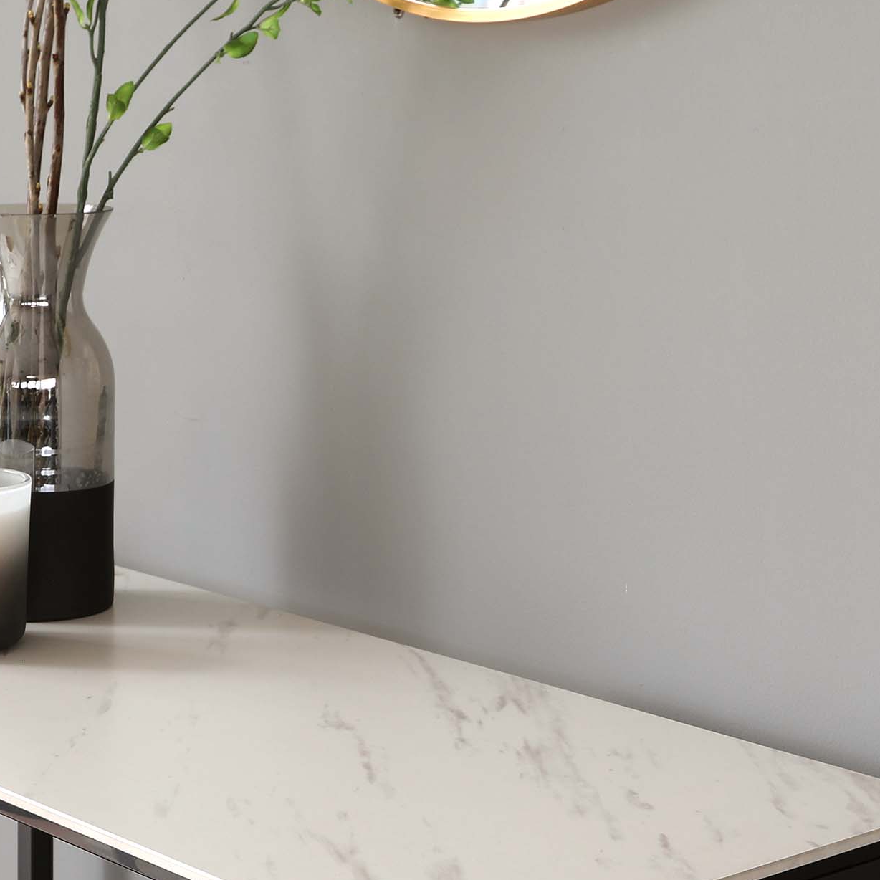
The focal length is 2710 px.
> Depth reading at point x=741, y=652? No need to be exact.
approximately 145 cm
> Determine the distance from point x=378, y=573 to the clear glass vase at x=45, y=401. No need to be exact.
approximately 23 cm
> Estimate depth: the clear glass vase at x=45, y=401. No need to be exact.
approximately 154 cm
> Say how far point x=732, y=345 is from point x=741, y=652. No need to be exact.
approximately 16 cm
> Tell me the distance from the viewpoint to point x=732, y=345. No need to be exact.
approximately 142 cm
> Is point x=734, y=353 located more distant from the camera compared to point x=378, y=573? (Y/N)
N
